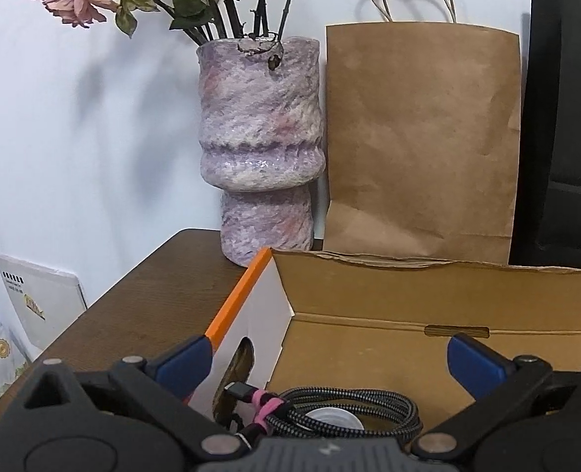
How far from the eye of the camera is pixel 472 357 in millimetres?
108

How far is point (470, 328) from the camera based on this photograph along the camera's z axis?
282mm

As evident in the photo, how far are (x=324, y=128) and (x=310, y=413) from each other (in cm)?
29.8

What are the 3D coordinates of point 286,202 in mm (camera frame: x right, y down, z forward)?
(-4, -34, 381)

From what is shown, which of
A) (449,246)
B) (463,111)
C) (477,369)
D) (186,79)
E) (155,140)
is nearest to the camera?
(477,369)

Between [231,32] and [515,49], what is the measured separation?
286 mm

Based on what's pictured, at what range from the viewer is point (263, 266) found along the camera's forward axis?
27.3cm

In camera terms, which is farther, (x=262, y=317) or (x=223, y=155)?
(x=223, y=155)

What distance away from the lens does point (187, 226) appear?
1.810ft

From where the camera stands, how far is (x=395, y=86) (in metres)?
0.335

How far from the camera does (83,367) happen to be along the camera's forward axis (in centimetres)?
26.5

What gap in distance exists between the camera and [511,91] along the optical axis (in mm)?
299

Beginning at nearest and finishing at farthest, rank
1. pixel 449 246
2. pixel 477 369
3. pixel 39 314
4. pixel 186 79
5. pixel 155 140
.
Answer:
pixel 477 369
pixel 449 246
pixel 186 79
pixel 155 140
pixel 39 314

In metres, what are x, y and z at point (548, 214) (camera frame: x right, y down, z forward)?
(0.235, -0.022, 0.279)

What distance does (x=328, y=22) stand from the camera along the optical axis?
1.229 ft

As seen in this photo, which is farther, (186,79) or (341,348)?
(186,79)

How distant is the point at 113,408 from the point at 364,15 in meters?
0.424

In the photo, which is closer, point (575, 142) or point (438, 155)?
point (575, 142)

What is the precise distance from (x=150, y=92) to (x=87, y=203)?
258 mm

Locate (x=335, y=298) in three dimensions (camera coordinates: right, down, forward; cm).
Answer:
(3.7, 5.1, 30.1)

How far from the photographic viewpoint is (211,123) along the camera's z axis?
0.339m

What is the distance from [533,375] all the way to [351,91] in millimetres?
339

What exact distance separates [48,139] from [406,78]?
2.071 ft
